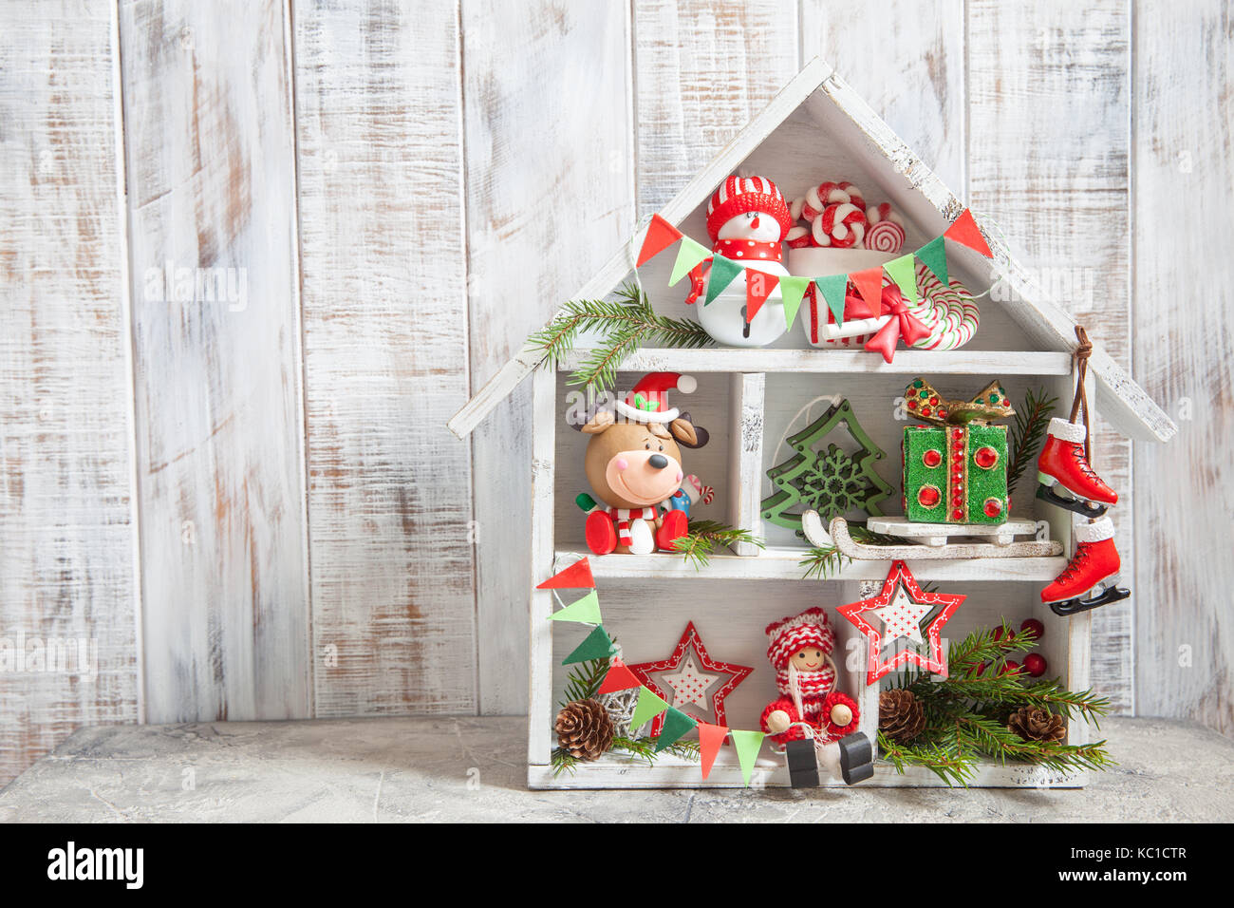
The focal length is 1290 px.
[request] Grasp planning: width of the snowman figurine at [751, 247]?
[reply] It measures about 5cm.
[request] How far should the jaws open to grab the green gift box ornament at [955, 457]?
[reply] Roughly 6cm.
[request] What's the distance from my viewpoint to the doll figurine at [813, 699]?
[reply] Somewhere near 75cm.
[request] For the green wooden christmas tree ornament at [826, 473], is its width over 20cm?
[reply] no
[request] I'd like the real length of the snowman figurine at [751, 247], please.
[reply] It's 10cm long.
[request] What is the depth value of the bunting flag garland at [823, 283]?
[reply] Around 71cm.
